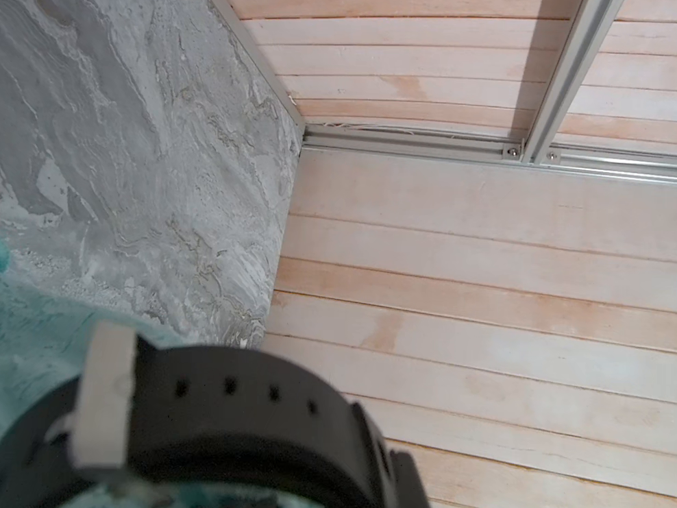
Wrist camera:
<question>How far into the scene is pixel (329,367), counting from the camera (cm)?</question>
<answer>73.9 cm</answer>
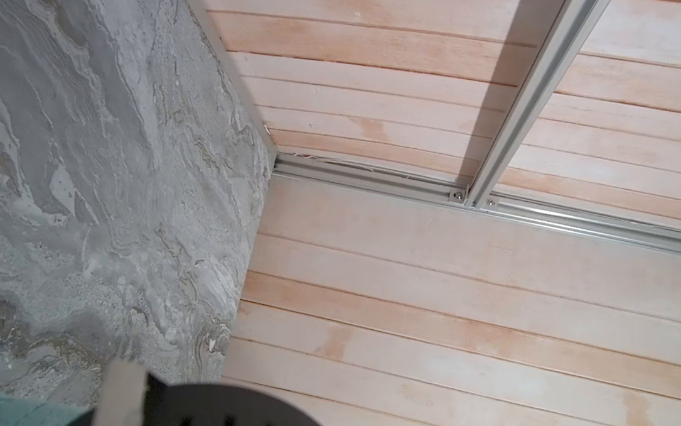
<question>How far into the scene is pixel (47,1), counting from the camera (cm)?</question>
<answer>29.6 cm</answer>
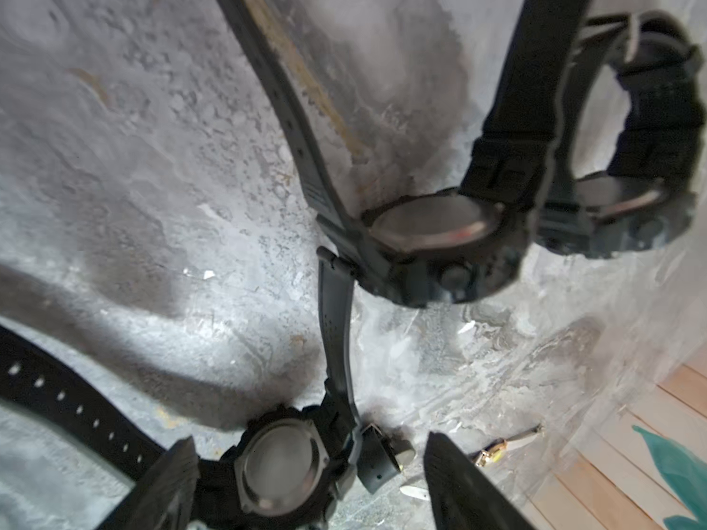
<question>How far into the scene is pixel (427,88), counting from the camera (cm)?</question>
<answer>11.3 cm</answer>
